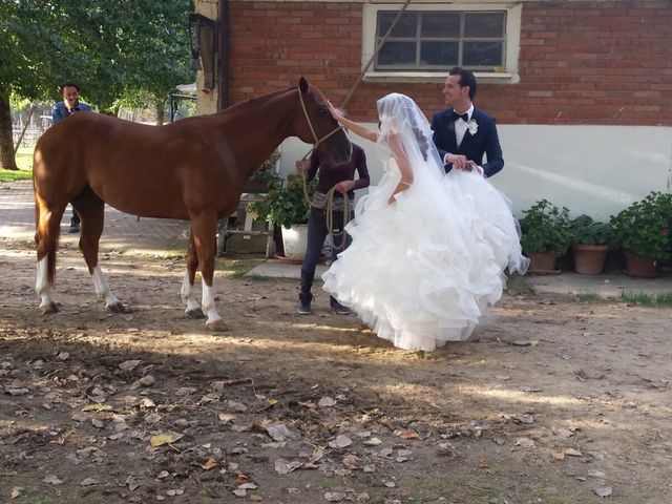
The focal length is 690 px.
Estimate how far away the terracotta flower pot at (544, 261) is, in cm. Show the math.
Endpoints: (530, 262), (556, 262)
True size ~ 32.0 cm
Size in pixels = 556 - 530 = 26 px
Depth = focal length * true size / size in pixels = 690 * 32.0 / 26 = 849.2 cm
